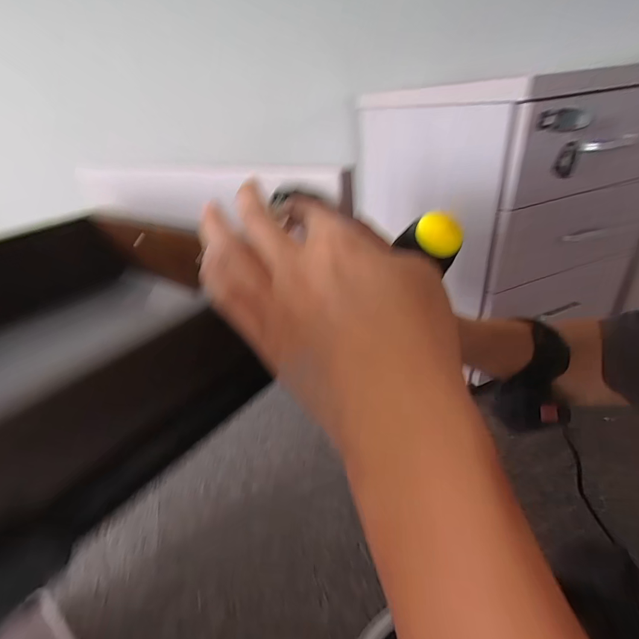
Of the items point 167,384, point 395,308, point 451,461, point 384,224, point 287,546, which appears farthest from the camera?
point 384,224

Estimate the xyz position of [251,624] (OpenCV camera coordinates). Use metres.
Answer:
(-0.083, 0.369, 0.435)

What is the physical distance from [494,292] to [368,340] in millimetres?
512

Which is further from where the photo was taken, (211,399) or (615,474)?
(615,474)

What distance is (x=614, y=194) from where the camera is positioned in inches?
22.17

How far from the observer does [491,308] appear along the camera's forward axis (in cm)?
58.2

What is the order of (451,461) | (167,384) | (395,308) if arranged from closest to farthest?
(451,461) < (395,308) < (167,384)

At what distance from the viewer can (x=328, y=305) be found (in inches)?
5.55

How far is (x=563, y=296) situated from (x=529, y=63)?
0.439 meters

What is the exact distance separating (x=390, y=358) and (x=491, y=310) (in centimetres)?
51.7

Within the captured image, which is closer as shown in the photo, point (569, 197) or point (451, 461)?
point (451, 461)

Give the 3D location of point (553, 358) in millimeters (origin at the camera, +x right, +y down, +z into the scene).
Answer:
(201, 33, 309)

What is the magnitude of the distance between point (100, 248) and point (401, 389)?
0.359 m

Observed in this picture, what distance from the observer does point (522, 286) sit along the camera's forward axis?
1.932 ft

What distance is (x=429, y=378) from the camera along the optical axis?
12.7 cm

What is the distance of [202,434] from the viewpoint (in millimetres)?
184

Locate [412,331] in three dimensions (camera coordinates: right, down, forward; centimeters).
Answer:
(3.4, 0.5, 13.3)

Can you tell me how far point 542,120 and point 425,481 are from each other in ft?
1.689

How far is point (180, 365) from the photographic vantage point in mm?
183

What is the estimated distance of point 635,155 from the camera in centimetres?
55.2

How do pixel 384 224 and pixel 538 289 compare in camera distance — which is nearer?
pixel 538 289

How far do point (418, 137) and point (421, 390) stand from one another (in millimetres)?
546

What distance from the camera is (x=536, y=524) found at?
1.628ft
